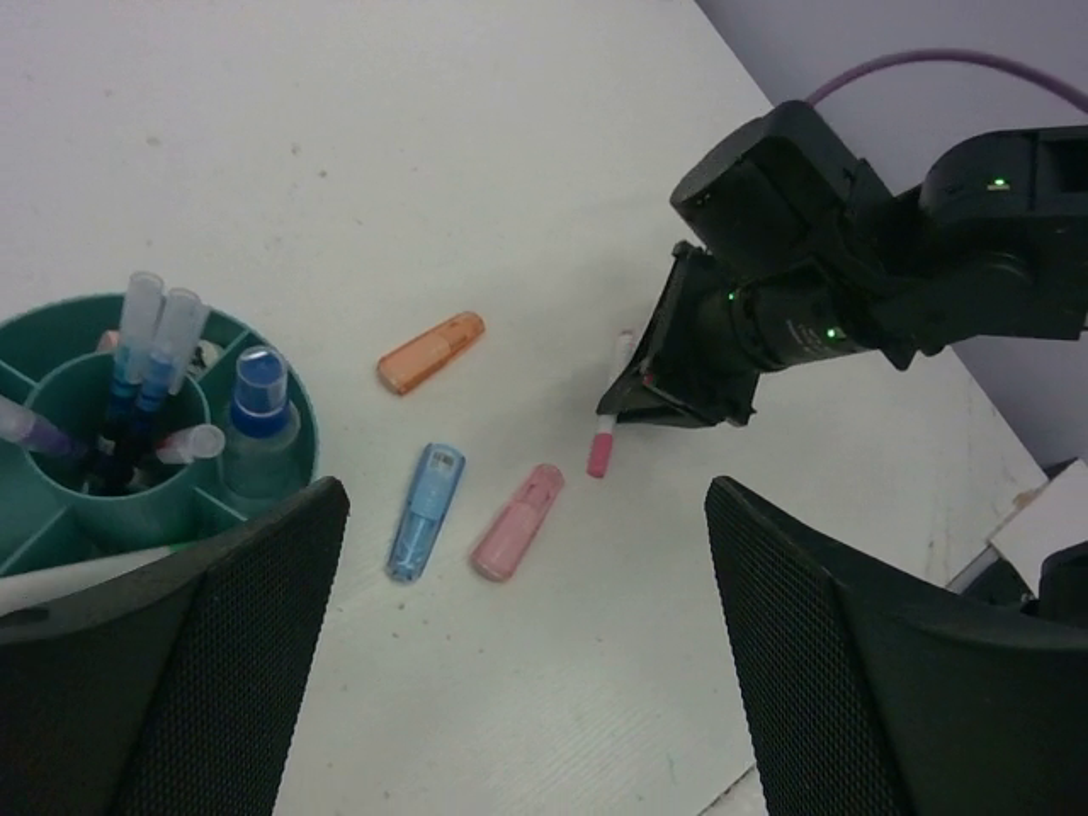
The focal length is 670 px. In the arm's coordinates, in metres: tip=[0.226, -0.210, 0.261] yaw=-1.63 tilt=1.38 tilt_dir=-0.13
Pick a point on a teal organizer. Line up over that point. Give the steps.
Teal organizer: at (55, 526)
Where the gripper would land: (367, 680)
Gap right in the image ≈ -0.140 m
Gap up in the image ≈ 0.041 m
Image right, in the arm's axes = (cos(yaw), sin(yaw)) = (cos(-1.63), sin(-1.63)) = (-0.059, -0.998)
Image up, in the arm's axes = (-sin(yaw), cos(yaw)) = (0.998, -0.059)
Move = gap right · image right + gap up · image up = -0.140 · (-0.059, -0.998) + 0.041 · (0.998, -0.059) = (0.049, 0.137) m
New position = tip + move = (0.226, -0.210) + (0.049, 0.137) = (0.275, -0.073) m
Length of the move = √(0.049² + 0.137²) = 0.145 m
Lined up before the move (within 0.02 m)? 0.145 ≥ 0.02, so no
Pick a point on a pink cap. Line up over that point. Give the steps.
Pink cap: at (497, 556)
Where the gripper would land: (367, 680)
Gap right in the image ≈ 0.064 m
Gap up in the image ≈ 0.070 m
Image right, in the arm's axes = (cos(yaw), sin(yaw)) = (cos(-1.63), sin(-1.63)) = (-0.059, -0.998)
Image up, in the arm's axes = (-sin(yaw), cos(yaw)) = (0.998, -0.059)
Move = gap right · image right + gap up · image up = 0.064 · (-0.059, -0.998) + 0.070 · (0.998, -0.059) = (0.066, -0.068) m
New position = tip + move = (0.226, -0.210) + (0.066, -0.068) = (0.292, -0.278) m
Length of the move = √(0.066² + (-0.068)²) = 0.095 m
Lined up before the move (within 0.02 m)? 0.095 ≥ 0.02, so no
